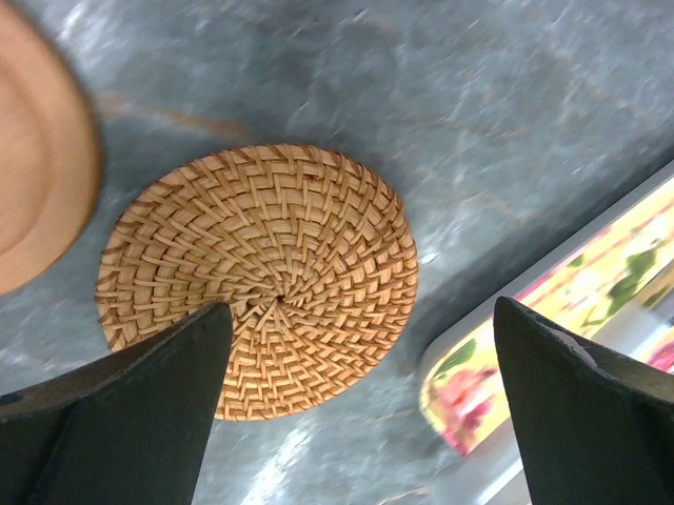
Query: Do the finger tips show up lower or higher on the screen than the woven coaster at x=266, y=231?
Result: Lower.
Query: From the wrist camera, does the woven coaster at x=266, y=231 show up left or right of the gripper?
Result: Left.
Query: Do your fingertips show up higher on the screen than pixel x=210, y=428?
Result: Yes.
